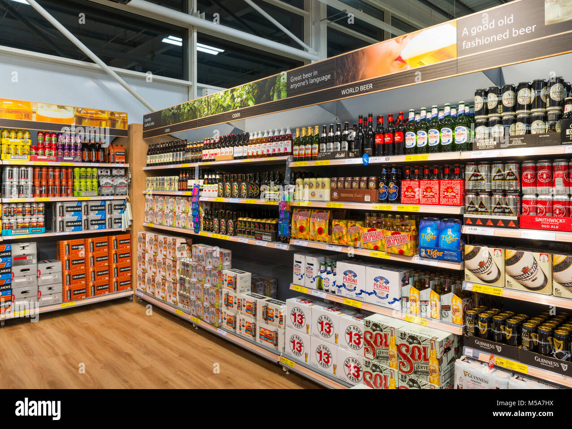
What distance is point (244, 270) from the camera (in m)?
4.49

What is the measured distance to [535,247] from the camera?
95.6 inches

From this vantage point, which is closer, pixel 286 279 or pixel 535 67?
pixel 535 67

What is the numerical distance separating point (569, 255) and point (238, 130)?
11.8 feet

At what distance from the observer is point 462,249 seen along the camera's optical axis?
247 centimetres

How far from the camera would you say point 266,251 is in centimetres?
446

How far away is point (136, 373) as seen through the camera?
11.3 ft

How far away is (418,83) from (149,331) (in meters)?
3.84

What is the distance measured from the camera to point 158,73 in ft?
21.2

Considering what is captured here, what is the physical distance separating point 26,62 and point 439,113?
542 cm

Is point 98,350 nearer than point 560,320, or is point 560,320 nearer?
point 560,320

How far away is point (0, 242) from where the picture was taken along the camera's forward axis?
4.68 metres

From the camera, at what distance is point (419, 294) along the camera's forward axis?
268cm

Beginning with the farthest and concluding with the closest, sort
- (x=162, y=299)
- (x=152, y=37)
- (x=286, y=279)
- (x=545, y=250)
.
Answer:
(x=152, y=37)
(x=162, y=299)
(x=286, y=279)
(x=545, y=250)

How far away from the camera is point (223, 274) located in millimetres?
4083

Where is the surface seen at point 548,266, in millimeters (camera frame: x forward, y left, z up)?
(2144, -1466, -292)

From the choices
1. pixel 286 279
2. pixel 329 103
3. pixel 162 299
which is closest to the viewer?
pixel 329 103

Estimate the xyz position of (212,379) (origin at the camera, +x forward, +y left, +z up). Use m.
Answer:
(3.37, 0.65, -1.45)

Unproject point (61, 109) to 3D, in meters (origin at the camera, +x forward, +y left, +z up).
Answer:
(5.00, 2.94, 1.38)

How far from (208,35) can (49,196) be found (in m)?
3.97

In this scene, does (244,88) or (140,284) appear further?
(140,284)

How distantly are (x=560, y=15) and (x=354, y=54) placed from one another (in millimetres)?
1321

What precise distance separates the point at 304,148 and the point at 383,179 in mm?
827
